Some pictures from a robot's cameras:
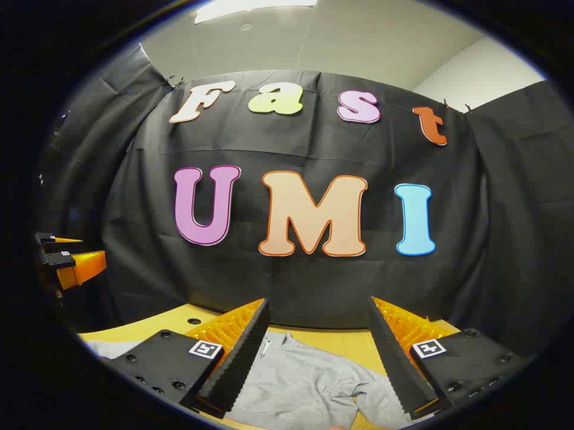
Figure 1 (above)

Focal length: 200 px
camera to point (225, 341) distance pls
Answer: 7.4 centimetres
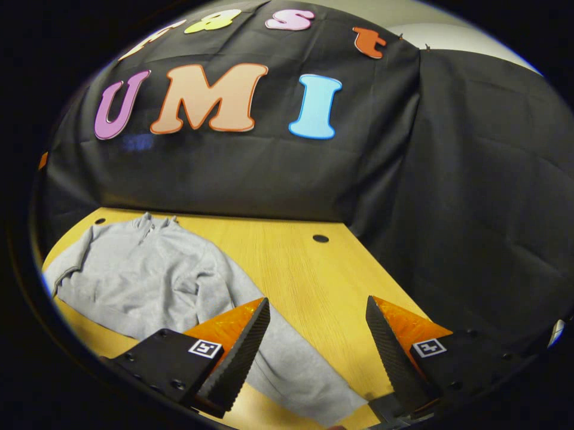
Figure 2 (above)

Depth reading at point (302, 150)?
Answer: 67.4 centimetres
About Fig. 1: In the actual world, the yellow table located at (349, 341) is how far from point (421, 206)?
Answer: 66.8 centimetres
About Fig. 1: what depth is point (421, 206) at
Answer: 63.5 centimetres
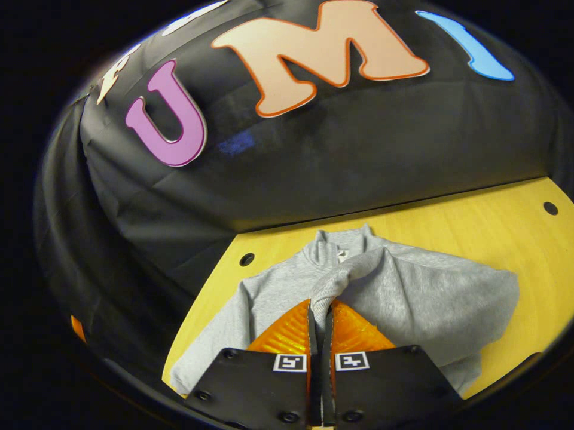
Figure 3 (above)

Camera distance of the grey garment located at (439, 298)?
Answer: 18.5 centimetres
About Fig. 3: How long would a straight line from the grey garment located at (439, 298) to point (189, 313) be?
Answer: 64.7 centimetres
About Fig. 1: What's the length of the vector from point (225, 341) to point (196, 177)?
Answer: 68.9 centimetres
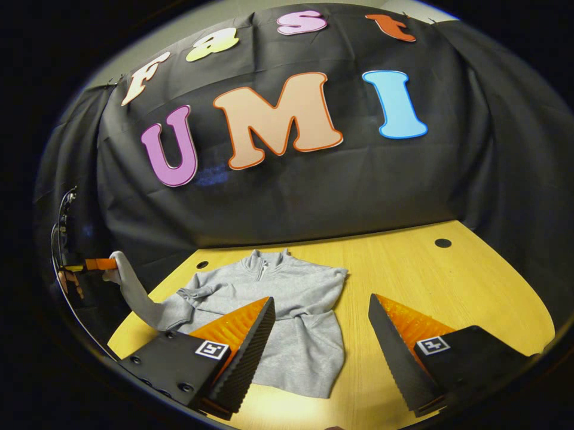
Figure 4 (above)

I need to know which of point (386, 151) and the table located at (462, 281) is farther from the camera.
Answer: point (386, 151)
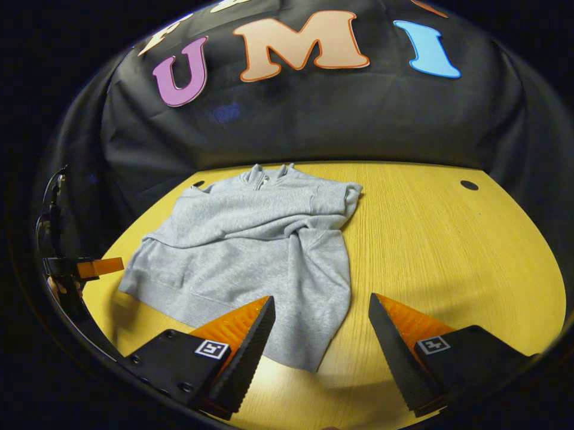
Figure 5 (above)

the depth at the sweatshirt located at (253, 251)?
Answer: 30.4 centimetres
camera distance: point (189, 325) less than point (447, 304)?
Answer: no
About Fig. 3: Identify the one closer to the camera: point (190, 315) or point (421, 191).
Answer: point (421, 191)
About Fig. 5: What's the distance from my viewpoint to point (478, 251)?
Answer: 18.8 centimetres
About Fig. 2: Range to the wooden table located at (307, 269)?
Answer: 48.7 centimetres
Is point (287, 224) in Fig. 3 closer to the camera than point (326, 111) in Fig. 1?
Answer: yes
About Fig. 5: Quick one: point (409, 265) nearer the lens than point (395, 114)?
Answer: yes
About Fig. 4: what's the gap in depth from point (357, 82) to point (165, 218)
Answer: 25.2 centimetres
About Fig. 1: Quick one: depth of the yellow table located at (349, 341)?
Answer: 51.8 centimetres
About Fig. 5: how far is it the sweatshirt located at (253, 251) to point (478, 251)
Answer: 37.9 centimetres
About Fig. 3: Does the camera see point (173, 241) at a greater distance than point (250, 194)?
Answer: yes
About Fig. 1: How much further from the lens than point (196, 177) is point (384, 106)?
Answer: 10.7 centimetres
